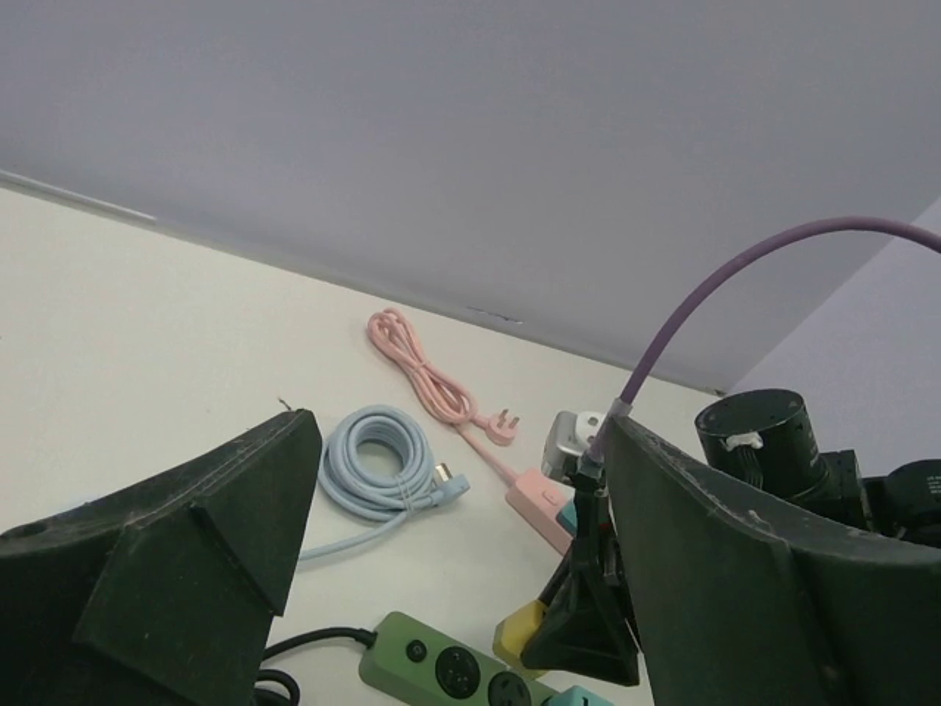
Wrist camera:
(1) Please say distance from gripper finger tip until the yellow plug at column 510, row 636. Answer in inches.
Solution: around 11.8 in
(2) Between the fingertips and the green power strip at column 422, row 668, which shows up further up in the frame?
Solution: the fingertips
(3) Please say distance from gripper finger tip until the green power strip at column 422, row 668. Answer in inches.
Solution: around 13.4 in
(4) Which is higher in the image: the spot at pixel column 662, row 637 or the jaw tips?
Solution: the jaw tips
